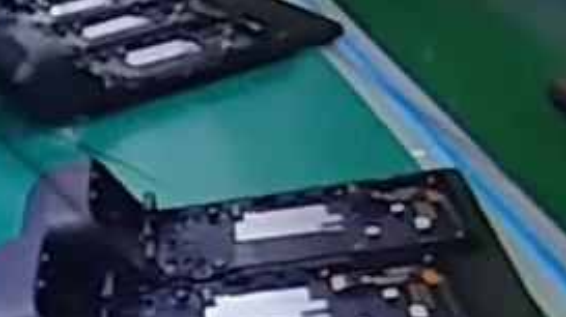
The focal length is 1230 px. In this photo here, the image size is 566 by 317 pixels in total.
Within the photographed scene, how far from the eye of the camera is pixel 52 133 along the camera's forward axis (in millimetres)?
872

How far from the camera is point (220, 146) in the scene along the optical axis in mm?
834

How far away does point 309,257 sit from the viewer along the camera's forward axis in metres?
0.612

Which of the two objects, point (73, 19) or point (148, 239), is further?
point (73, 19)

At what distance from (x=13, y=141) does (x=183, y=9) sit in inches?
9.05

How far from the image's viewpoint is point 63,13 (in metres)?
1.065

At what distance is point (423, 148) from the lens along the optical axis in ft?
2.479

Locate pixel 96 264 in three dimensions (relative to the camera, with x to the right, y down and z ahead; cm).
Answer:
(-9.0, 5.1, 59.4)

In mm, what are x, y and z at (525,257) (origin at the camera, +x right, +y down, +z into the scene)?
(118, 48, 601)

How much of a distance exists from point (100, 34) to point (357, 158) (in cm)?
30.6

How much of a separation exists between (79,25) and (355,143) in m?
0.321

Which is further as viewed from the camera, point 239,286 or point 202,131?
point 202,131

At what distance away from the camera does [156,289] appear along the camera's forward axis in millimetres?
596

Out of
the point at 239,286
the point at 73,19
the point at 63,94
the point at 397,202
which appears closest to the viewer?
the point at 239,286

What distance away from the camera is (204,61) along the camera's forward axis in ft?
3.026

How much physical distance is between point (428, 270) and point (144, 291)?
0.137 meters

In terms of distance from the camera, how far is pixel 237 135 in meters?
0.839

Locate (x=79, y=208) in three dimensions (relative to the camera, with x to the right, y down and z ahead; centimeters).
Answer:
(-9.7, 2.4, 58.5)

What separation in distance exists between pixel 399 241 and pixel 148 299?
13.1 cm

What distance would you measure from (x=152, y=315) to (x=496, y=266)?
6.52 inches

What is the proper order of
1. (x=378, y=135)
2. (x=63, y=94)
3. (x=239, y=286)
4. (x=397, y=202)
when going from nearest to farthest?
(x=239, y=286), (x=397, y=202), (x=378, y=135), (x=63, y=94)

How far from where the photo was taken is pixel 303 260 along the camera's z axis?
0.610 meters

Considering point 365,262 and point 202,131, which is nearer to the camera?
point 365,262
